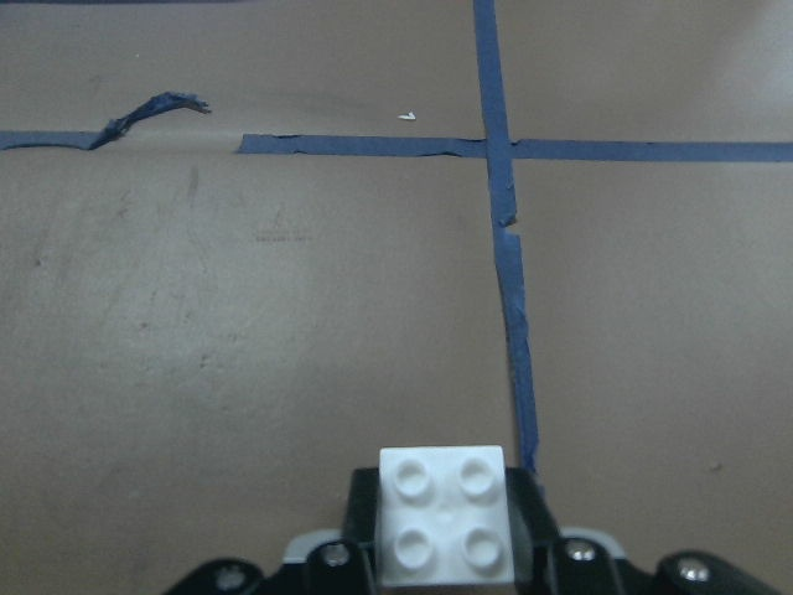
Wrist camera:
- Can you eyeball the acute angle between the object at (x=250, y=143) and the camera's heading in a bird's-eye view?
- 90°
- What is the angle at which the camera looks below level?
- 63°
